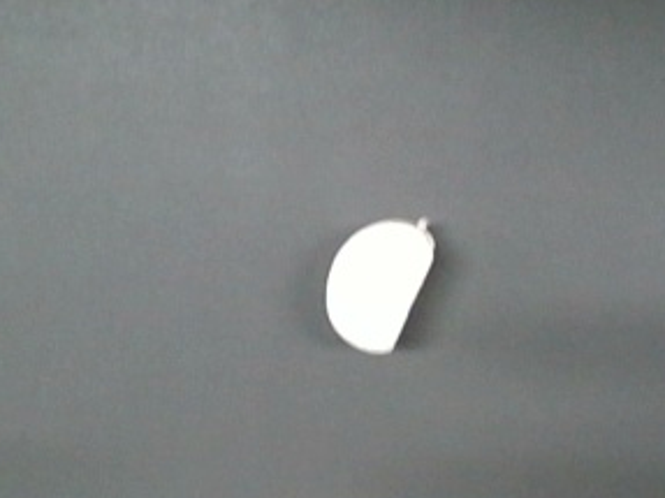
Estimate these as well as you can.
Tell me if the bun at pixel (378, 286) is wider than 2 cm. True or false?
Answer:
true
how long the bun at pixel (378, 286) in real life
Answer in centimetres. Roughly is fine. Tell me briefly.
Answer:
I'd put the bun at pixel (378, 286) at 6 cm.
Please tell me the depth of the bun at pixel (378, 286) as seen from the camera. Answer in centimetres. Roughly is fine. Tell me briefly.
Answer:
42 cm or so.
